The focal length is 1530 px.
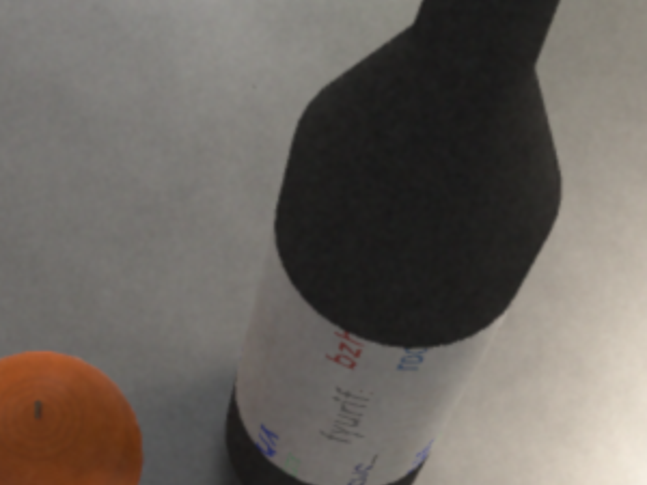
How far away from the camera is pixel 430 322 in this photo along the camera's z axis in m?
0.43

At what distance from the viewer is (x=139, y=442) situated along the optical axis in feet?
1.72

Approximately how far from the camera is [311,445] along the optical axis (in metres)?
0.51

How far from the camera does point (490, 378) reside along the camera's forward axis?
2.002 ft

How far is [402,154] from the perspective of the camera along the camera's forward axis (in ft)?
1.28
